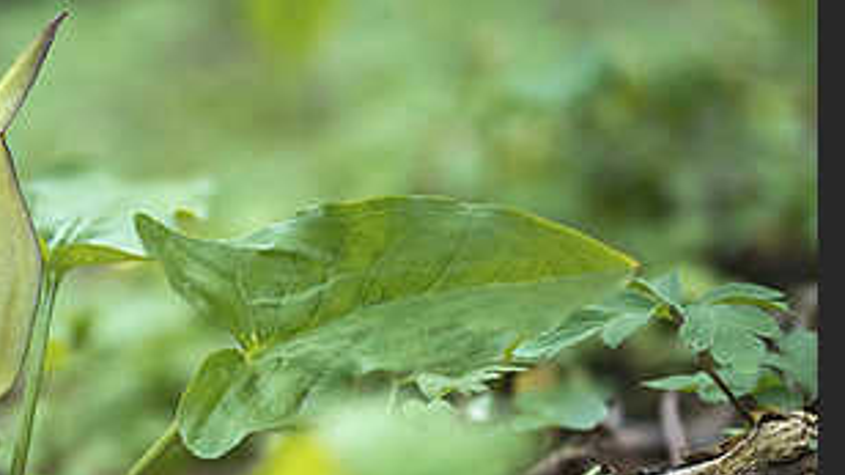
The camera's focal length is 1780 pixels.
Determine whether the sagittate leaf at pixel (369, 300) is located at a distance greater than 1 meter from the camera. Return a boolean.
False
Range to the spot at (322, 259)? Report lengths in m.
Roughly 0.576 meters.
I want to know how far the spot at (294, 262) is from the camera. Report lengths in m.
Roughly 0.578 meters.
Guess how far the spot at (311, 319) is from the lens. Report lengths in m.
Roughly 0.579 meters.
